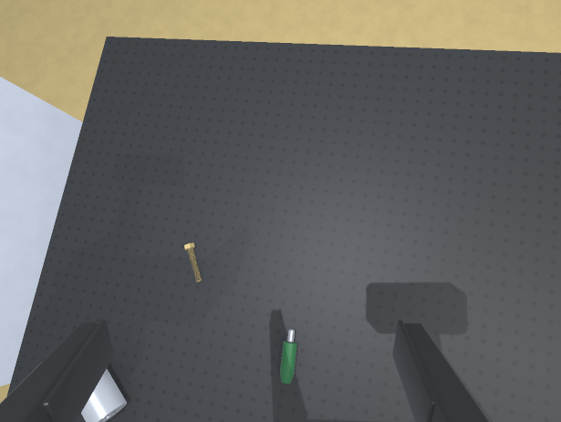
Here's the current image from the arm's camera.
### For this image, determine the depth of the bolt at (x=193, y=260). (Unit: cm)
35.7 cm.

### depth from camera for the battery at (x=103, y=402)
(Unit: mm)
329 mm.

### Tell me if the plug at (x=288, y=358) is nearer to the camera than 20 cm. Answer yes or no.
No.

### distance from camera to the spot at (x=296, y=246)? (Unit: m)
0.344 m.

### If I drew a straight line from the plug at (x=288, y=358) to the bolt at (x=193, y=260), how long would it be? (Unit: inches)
5.0 in.

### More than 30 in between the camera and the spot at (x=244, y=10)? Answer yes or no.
Yes.

